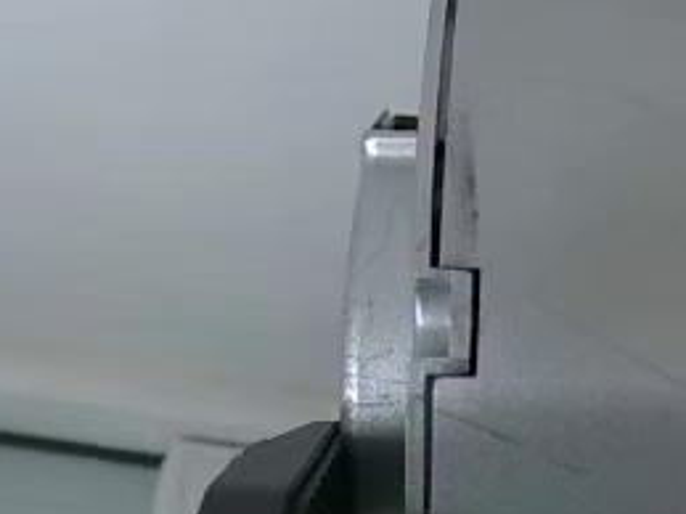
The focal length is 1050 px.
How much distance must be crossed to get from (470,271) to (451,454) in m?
0.015

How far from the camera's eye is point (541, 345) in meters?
0.086

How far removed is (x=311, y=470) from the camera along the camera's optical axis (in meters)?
0.086

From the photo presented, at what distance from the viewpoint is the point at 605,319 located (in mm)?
86

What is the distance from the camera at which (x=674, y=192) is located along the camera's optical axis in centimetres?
9.1

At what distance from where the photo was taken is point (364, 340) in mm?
97

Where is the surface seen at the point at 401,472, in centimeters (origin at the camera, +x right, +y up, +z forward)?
(0.5, -1.9, 9.3)

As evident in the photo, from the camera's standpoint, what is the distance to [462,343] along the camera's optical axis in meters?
0.086

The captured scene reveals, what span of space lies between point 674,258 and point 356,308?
0.030m

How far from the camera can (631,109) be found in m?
0.097

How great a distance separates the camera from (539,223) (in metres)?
0.091

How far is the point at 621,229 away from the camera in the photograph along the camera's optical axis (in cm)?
9.0

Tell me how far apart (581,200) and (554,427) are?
21mm

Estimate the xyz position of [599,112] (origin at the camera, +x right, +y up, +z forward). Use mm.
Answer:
(24, 13, 97)

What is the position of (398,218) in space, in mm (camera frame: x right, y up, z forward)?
(6, 4, 102)

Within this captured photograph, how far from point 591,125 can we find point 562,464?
0.032m
